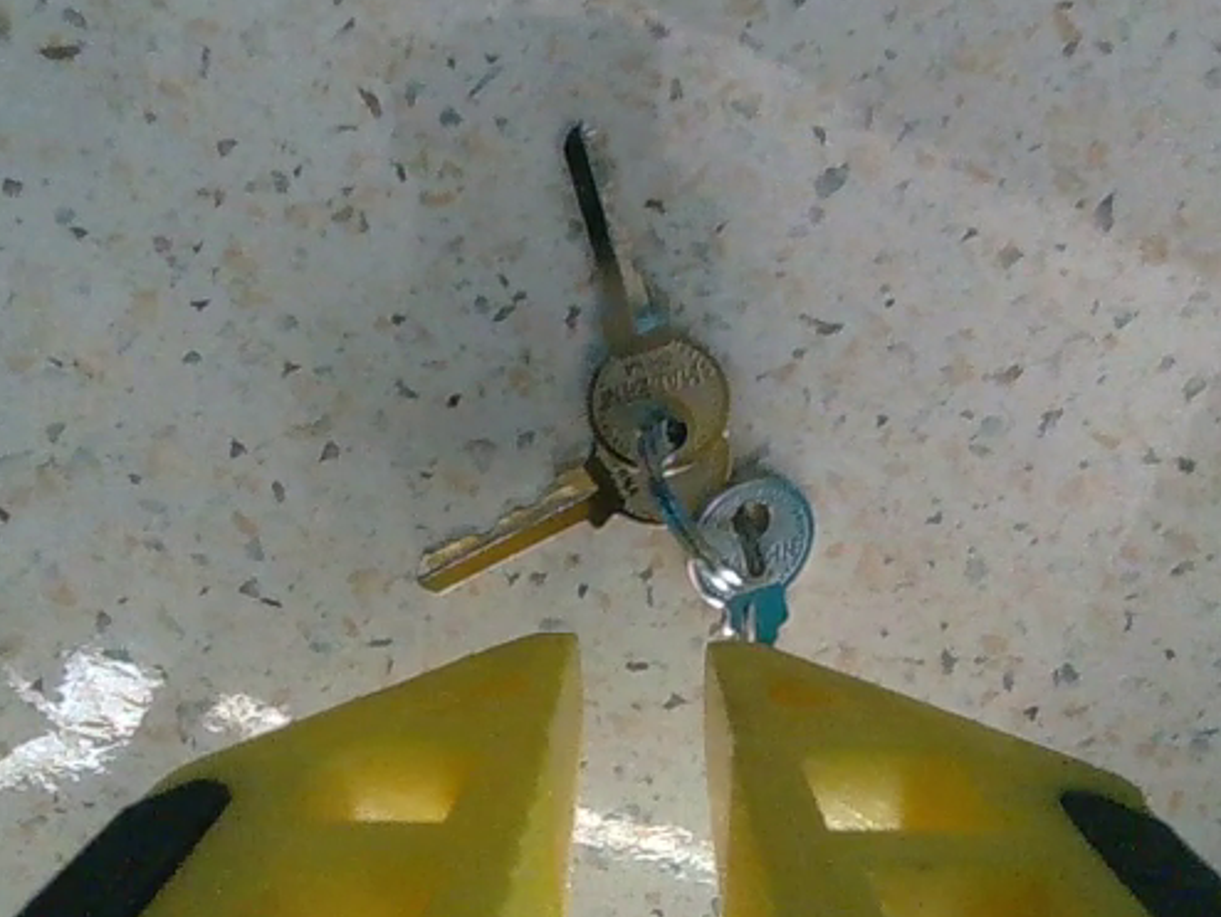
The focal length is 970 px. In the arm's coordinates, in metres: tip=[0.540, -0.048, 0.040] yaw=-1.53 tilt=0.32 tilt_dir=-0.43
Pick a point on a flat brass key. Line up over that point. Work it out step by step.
Flat brass key: pixel (505, 535)
Spot straight below the gripper: (613, 581)
Error right in the image ≈ -0.013 m
Error up in the image ≈ 0.008 m
Image right, in the arm's axes = (cos(yaw), sin(yaw)) = (cos(-1.53), sin(-1.53)) = (0.041, -0.999)
Image up, in the arm's axes = (-sin(yaw), cos(yaw)) = (0.999, 0.041)
Move = error right × image right + error up × image up = -0.013 × (0.041, -0.999) + 0.008 × (0.999, 0.041) = (0.007, 0.013) m
Target = tip + move = (0.540, -0.048) + (0.007, 0.013) = (0.547, -0.035) m
Length of the move = √(0.007² + 0.013²) = 0.015 m
Lined up to begin with (within 0.02 m)? 0.015 < 0.02, so yes
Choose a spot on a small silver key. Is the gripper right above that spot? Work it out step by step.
Small silver key: pixel (752, 532)
Spot straight below the gripper: (613, 581)
Error right in the image ≈ 0.016 m
Error up in the image ≈ 0.007 m
Image right, in the arm's axes = (cos(yaw), sin(yaw)) = (cos(-1.53), sin(-1.53)) = (0.041, -0.999)
Image up, in the arm's axes = (-sin(yaw), cos(yaw)) = (0.999, 0.041)
Move = error right × image right + error up × image up = 0.016 × (0.041, -0.999) + 0.007 × (0.999, 0.041) = (0.008, -0.016) m
Target = tip + move = (0.540, -0.048) + (0.008, -0.016) = (0.548, -0.064) m
Length of the move = √(0.008² + (-0.016)²) = 0.018 m
Lined up (within 0.02 m)? 0.018 < 0.02, so yes
